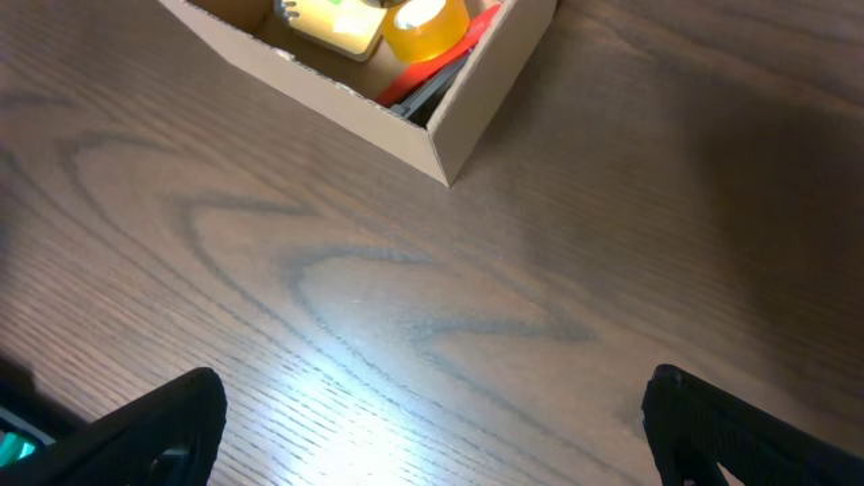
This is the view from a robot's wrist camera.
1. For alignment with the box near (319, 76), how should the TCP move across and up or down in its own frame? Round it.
Left 2in, up 2in
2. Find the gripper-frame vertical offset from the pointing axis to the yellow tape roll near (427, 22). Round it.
Up 3in
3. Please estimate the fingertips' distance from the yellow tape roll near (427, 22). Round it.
Roughly 9in
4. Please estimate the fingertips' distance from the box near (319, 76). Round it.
Roughly 6in
